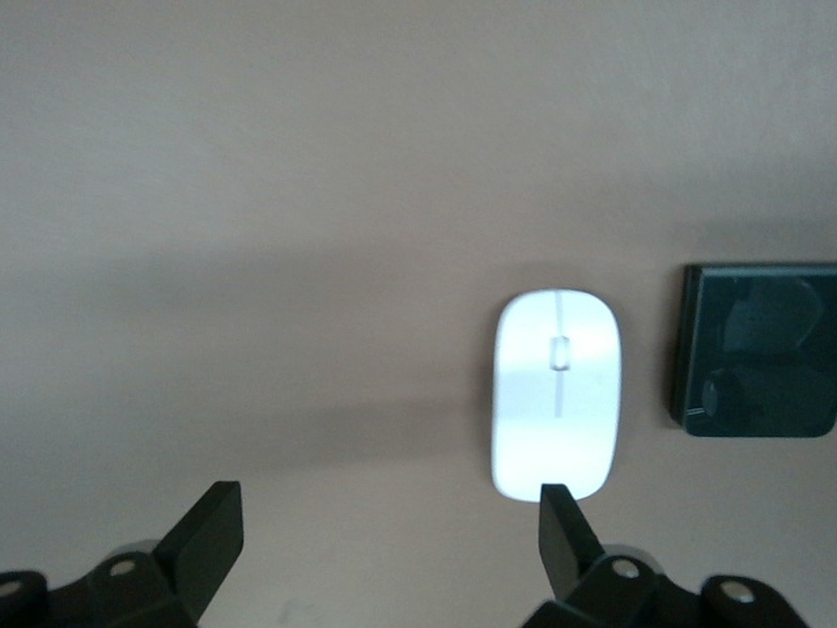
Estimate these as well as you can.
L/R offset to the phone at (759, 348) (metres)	right by 0.167
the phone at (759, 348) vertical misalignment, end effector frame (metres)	up by 0.042
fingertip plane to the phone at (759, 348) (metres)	0.074
